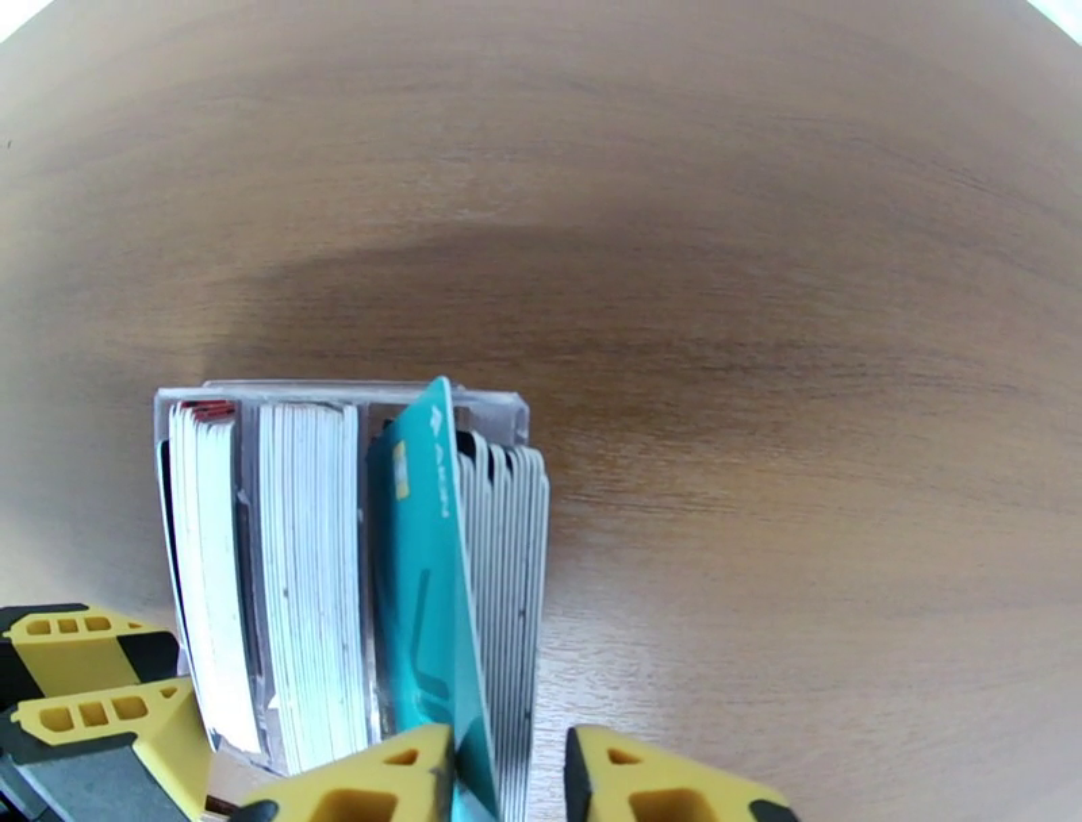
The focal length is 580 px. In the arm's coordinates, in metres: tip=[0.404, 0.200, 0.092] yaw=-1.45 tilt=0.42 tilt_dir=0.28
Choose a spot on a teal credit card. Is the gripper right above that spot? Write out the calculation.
Teal credit card: pixel (426, 618)
Where the gripper would land: (560, 593)
Error right in the picture ≈ -0.020 m
Error up in the picture ≈ 0.022 m (as if seen from straight overhead; perspective puts the point's pixel below the landing spot)
Picture right, in the arm's axes = (cos(yaw), sin(yaw)) = (cos(-1.45), sin(-1.45)) = (0.121, -0.993)
Picture up, in the arm's axes = (-sin(yaw), cos(yaw)) = (0.993, 0.121)
Move = error right × picture right + error up × picture up = -0.020 × (0.121, -0.993) + 0.022 × (0.993, 0.121) = (0.019, 0.023) m
Goal = tip + move = (0.404, 0.200) + (0.019, 0.023) = (0.423, 0.223) m
Distance to move = √(0.019² + 0.023²) = 0.030 m
Lined up (within 0.02 m)? 0.030 ≥ 0.02, so no
